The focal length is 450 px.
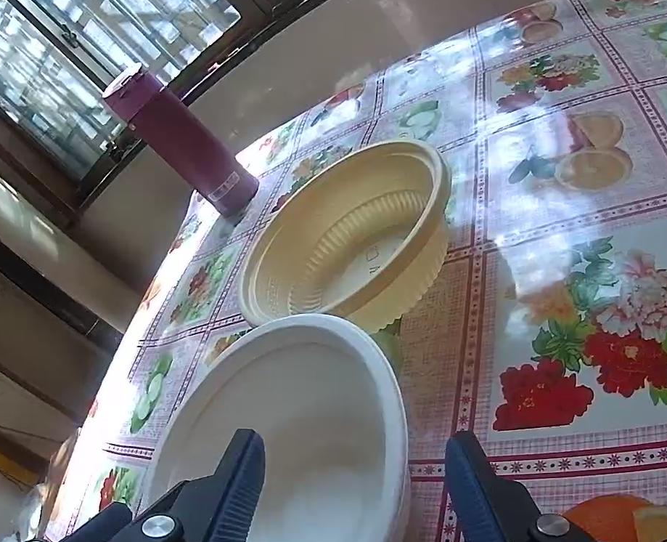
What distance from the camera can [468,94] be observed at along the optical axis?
368mm

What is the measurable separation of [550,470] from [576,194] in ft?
0.49

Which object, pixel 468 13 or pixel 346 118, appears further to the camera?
pixel 468 13

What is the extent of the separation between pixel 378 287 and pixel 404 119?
27.1cm

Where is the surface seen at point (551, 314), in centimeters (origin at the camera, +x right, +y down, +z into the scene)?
(9.6, 1.7, 18.1)

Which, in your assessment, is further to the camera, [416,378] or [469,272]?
[469,272]

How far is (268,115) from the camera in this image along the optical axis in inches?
52.77

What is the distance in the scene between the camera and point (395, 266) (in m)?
0.19

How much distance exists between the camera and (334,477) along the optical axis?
0.616ft

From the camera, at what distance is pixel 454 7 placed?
0.96 meters

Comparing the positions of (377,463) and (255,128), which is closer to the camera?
(377,463)

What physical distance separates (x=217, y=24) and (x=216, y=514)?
1511 millimetres

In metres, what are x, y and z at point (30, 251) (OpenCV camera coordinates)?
(-1.279, -0.123, 1.579)

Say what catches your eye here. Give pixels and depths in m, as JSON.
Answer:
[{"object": "yellow bowl", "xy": [355, 239], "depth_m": 0.311}, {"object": "white bowl", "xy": [297, 500], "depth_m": 0.193}]

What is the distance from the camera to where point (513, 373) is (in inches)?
6.87

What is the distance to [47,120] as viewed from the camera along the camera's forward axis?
64.75 inches

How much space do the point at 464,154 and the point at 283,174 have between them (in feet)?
0.85

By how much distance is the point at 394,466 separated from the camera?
11.1 centimetres
